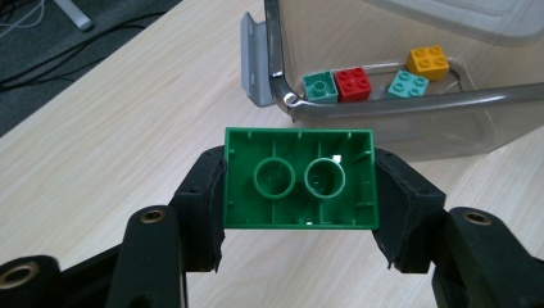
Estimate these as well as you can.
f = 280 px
From where the picture was taken, the green brick @ (x=299, y=179) is about 9 centimeters away.
The distance between the lens and the surface at (x=535, y=158) is 27 centimeters.
Of the bin @ (x=385, y=109) and the orange brick @ (x=427, y=60), the one farther from the camera is the orange brick.
